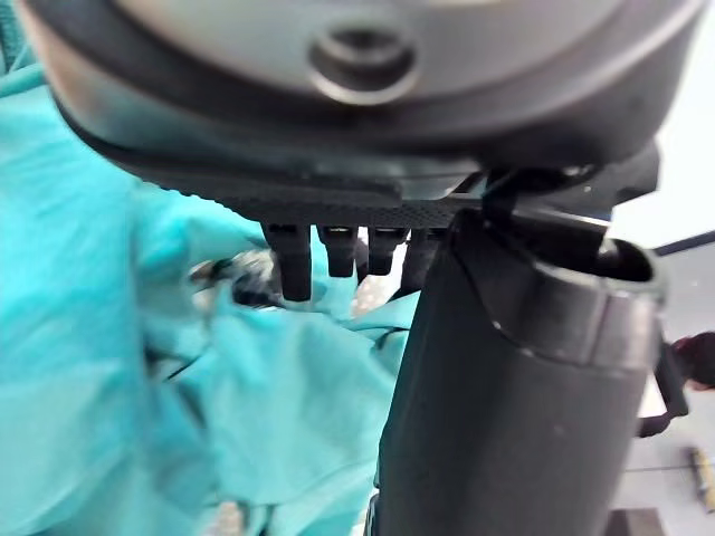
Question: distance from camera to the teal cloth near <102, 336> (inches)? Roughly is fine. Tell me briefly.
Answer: From where the picture was taken, the teal cloth near <102, 336> is about 6in away.

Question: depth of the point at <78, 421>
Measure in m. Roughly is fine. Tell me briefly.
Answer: Measured from the camera, the point at <78, 421> is 0.13m away.

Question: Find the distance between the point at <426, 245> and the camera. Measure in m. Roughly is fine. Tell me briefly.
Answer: From the lens, the point at <426, 245> is about 0.13m away.

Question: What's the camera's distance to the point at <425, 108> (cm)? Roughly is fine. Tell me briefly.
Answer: The point at <425, 108> has a depth from the camera of 4cm.

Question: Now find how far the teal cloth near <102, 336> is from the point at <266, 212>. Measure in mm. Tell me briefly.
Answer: The distance of the point at <266, 212> from the teal cloth near <102, 336> is about 120mm.

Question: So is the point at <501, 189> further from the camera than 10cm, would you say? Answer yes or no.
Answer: no

